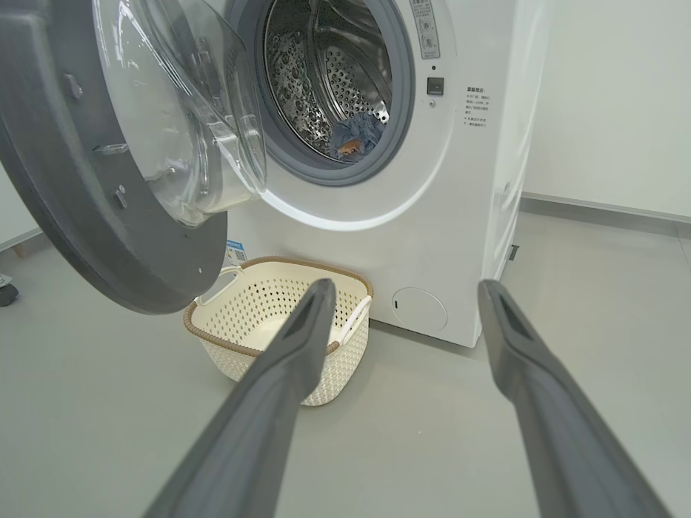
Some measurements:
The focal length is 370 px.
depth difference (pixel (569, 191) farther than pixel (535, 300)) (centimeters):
21.3
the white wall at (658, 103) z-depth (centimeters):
74.8
